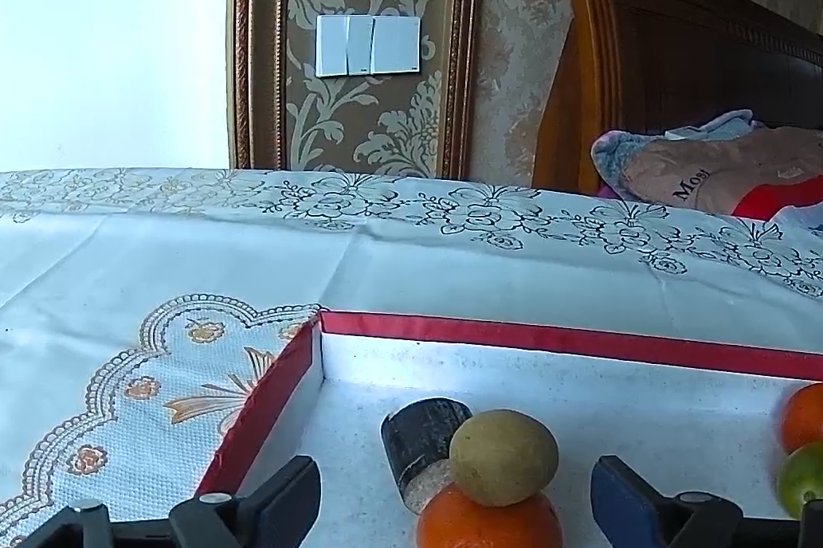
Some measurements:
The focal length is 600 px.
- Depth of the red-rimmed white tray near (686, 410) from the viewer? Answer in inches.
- Its depth is about 10.3in.
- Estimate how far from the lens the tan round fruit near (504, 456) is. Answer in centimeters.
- Roughly 15.8cm from the viewpoint.
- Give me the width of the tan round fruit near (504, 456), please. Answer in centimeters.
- Roughly 3.0cm.
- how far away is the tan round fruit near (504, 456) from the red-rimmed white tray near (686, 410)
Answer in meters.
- It's about 0.140m.
